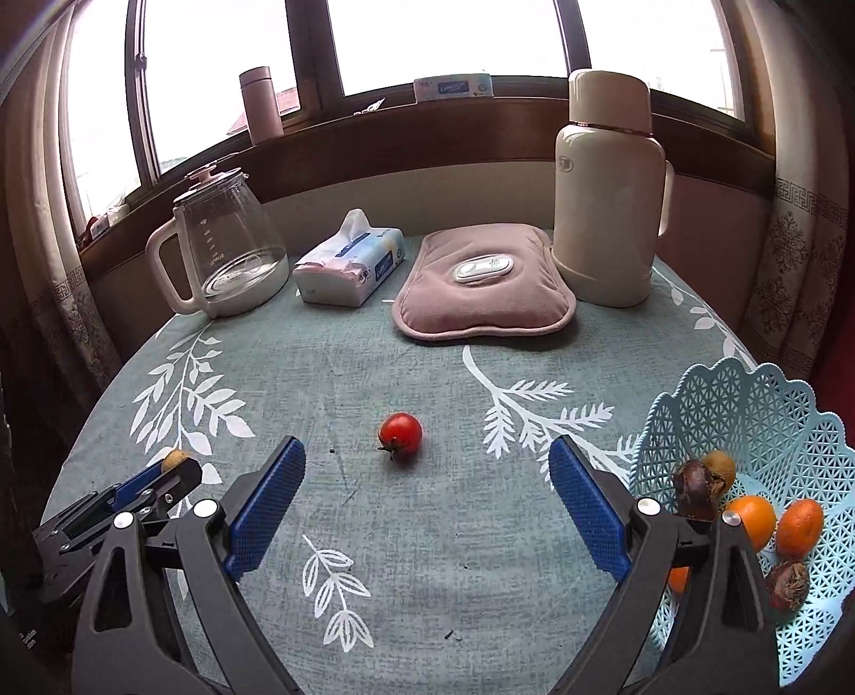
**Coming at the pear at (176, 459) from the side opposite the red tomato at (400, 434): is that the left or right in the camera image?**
Left

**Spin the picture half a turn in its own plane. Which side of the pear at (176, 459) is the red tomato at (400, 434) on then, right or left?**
Left

